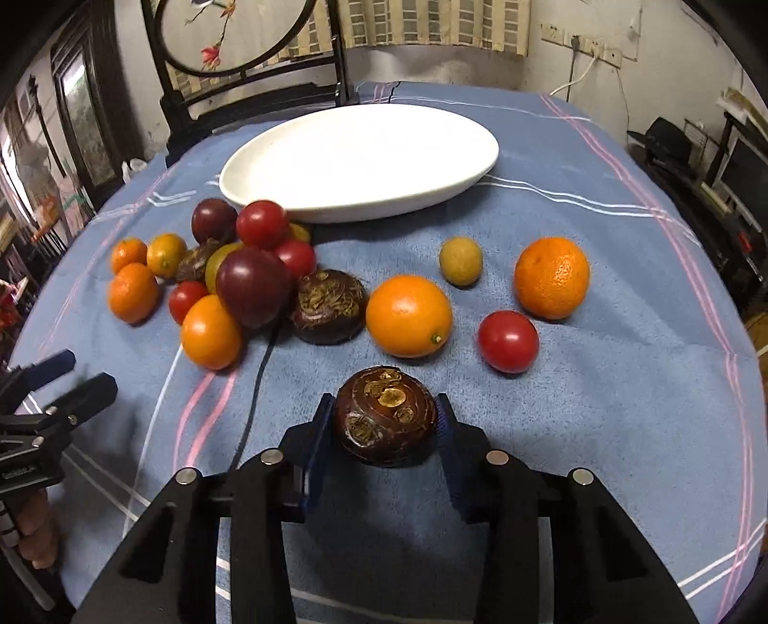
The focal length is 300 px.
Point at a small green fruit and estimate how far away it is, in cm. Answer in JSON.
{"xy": [461, 261], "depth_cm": 15.2}
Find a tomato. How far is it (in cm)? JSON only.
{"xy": [509, 341], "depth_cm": 11.8}
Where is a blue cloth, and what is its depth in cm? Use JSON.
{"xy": [600, 384], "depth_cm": 12.1}
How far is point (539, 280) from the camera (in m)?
0.13
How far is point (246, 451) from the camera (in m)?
0.12
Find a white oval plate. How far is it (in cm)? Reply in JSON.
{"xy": [359, 143], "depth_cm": 27.9}
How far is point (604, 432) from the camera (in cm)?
10.8
